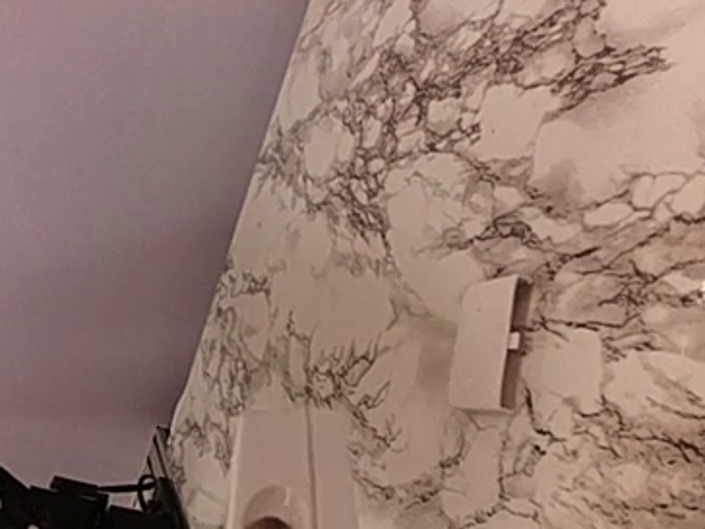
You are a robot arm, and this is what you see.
Quick one: depth of the point at (490, 431)?
A. 39 inches B. 75 inches C. 20 inches D. 10 inches
=> D. 10 inches
how far away is the point at (122, 26) from the camera in this shot
A. 14 inches B. 105 inches C. 54 inches D. 28 inches
=> D. 28 inches
The point at (613, 431) and the point at (122, 26): distance?
A. 27 inches B. 18 inches
=> A. 27 inches
How far away from the viewer does the point at (396, 179) sit?
A. 8 inches B. 16 inches
=> B. 16 inches
Report the depth value at the point at (535, 115).
A. 6 inches B. 12 inches
=> B. 12 inches
From this vantage point, how far off is the point at (496, 497)?
A. 5 inches B. 18 inches C. 10 inches D. 3 inches
=> C. 10 inches
